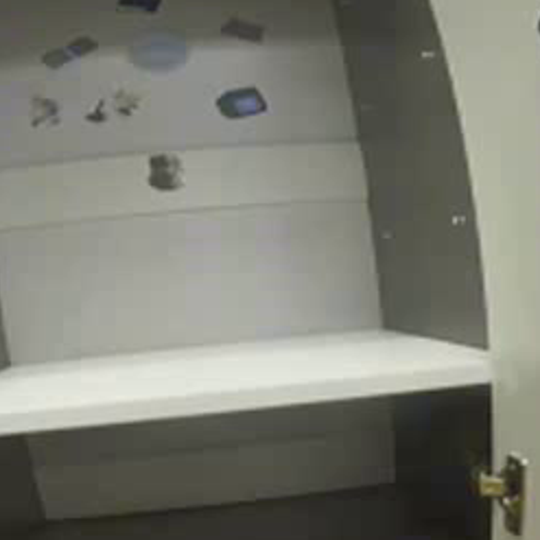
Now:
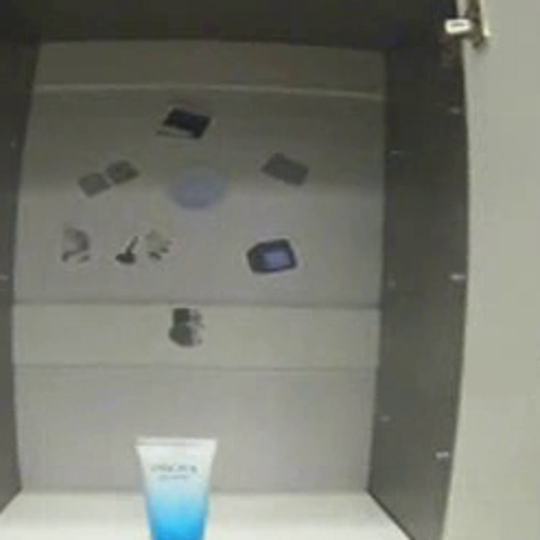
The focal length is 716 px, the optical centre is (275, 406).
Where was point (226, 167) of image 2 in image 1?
[184, 31]
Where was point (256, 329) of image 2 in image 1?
[237, 168]
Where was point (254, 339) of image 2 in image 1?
[236, 178]
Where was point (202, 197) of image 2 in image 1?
[164, 59]
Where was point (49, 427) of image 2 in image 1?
[33, 286]
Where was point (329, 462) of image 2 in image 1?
[335, 291]
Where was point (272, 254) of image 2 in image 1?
[241, 101]
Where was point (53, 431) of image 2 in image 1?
[38, 290]
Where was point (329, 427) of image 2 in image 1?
[329, 257]
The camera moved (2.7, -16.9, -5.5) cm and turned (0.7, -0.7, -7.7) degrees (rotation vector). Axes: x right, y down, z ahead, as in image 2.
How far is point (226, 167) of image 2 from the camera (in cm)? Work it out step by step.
In image 1: (184, 31)
Lens distortion: too large to triangulate
Depth ≈ 69.3 cm
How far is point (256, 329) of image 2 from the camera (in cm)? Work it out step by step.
In image 1: (237, 168)
Lens distortion: too large to triangulate
Depth ≈ 72.5 cm
